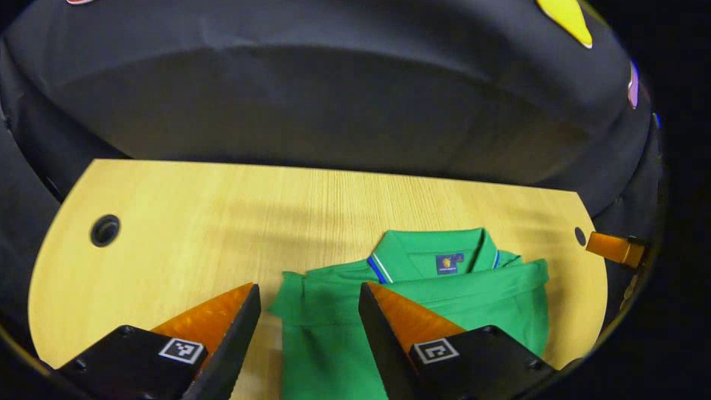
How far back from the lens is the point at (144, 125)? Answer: 0.196 meters
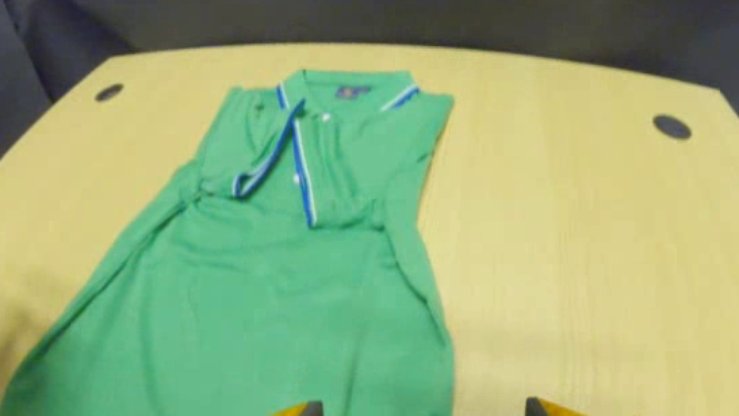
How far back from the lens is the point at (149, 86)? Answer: 0.608 meters
